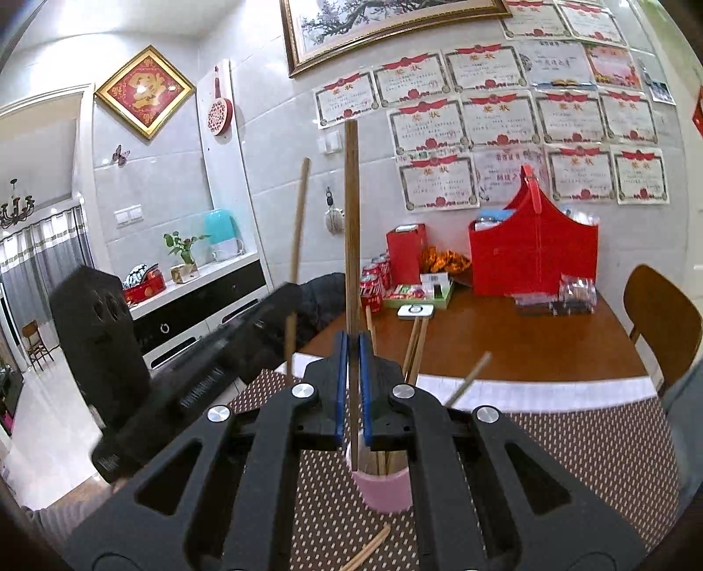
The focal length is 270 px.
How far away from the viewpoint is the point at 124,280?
99.6 cm

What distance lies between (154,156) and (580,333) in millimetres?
1938

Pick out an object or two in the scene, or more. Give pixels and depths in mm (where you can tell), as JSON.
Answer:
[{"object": "tabletop", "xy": [527, 343], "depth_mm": 490}, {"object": "dotted placemat", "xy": [571, 457]}, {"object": "darker brown chopstick", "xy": [352, 229]}, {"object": "pink cup", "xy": [382, 488], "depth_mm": 212}]

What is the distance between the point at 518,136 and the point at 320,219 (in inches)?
34.69

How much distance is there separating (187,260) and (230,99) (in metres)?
0.915

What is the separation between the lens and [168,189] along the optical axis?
1229mm

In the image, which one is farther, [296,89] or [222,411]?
[296,89]

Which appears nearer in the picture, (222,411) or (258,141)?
(222,411)

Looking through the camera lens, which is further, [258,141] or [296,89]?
[258,141]

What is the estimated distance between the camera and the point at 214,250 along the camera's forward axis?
1.358m

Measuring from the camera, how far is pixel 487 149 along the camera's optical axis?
766mm

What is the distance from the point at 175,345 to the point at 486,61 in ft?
5.420

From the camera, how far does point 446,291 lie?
30.39 inches

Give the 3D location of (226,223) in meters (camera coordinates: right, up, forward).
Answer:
(-0.704, 0.263, 1.375)

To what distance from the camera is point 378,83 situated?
848mm

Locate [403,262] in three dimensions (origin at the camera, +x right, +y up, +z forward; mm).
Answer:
(169, 30, 905)

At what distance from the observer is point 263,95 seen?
1.097 m

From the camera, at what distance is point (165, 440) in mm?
77
